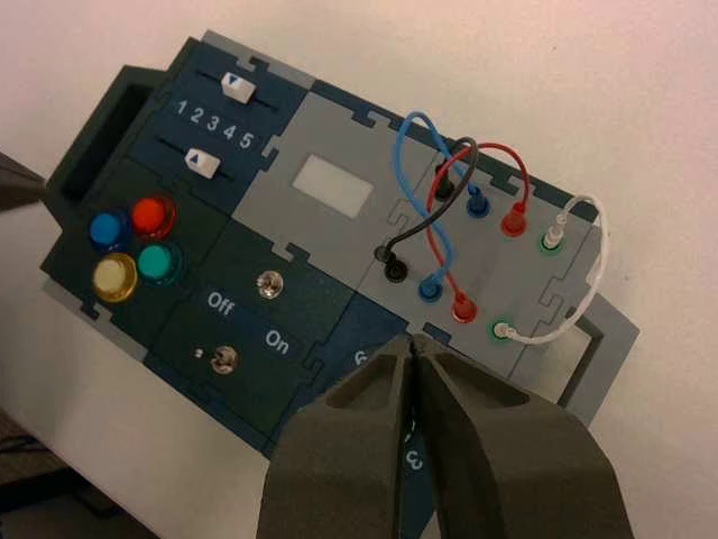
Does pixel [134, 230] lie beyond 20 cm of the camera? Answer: yes
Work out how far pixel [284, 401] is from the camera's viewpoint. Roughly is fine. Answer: about 28 cm
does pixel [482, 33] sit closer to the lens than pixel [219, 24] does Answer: yes
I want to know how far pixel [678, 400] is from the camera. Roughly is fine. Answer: about 30 cm
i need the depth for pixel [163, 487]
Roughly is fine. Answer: about 38 cm
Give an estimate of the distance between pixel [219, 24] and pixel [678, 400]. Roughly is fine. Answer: about 50 cm
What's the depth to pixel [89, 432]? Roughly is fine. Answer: about 41 cm
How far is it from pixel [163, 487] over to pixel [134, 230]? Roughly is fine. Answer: about 20 cm
